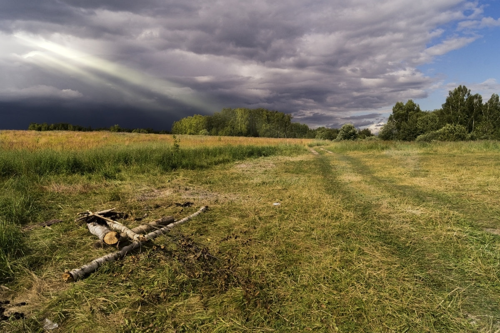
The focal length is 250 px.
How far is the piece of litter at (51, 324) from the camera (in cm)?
253.3
